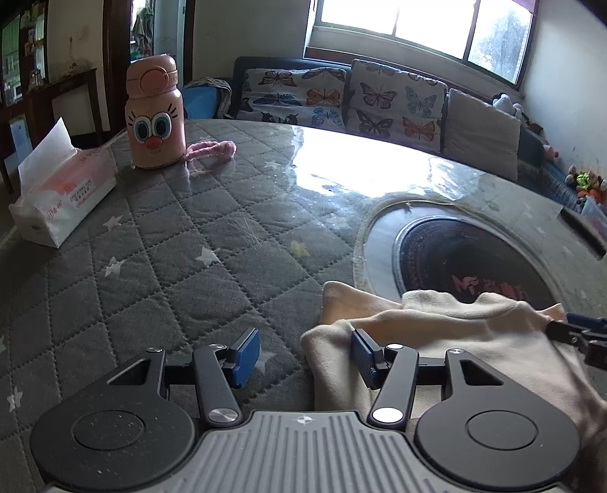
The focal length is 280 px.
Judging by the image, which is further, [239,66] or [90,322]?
[239,66]

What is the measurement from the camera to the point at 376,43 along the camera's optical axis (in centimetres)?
178.3

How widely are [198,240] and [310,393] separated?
16.6cm

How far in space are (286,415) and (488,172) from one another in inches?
77.75

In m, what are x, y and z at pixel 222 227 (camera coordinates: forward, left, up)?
(0.260, 0.080, 0.037)

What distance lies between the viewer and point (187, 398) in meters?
0.143

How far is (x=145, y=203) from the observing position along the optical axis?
0.903 ft

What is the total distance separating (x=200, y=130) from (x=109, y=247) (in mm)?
317

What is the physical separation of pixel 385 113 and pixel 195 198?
155.4 centimetres

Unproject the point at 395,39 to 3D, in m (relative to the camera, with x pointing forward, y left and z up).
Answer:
(1.800, -0.790, 2.009)

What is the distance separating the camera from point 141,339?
0.169 m

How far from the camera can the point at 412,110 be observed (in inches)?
56.45

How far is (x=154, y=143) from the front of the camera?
30.0 centimetres

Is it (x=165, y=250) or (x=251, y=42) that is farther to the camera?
(x=251, y=42)

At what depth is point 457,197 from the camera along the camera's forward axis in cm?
38.0

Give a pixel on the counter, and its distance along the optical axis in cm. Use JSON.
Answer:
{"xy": [190, 247], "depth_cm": 23.7}

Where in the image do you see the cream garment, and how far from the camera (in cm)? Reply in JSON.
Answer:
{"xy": [455, 341], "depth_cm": 17.3}

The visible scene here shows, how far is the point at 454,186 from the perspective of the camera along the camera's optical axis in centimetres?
40.7

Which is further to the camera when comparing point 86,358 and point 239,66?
point 239,66
